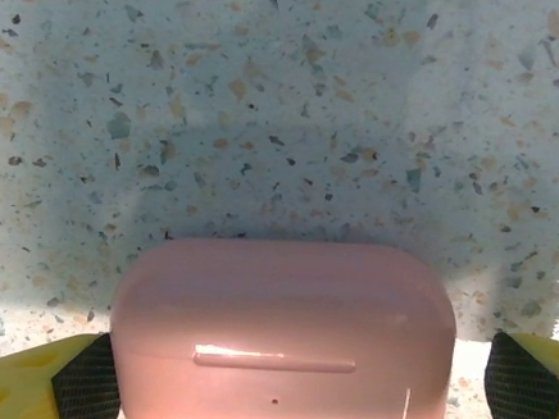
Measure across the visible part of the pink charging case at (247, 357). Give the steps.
True size ≈ 5.8 cm
Edges: (114, 357), (451, 357)
Apparent size = 451 − 114 = 337 px
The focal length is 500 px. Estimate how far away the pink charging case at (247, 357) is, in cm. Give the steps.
Distance = focal length × true size ÷ apparent size = 500 × 5.8 ÷ 337 = 8.6 cm
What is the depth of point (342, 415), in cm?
8.5
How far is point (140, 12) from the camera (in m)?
0.086
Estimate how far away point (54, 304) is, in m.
0.104
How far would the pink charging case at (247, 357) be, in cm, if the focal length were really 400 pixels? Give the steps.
Distance = focal length × true size ÷ apparent size = 400 × 5.8 ÷ 337 = 6.9 cm
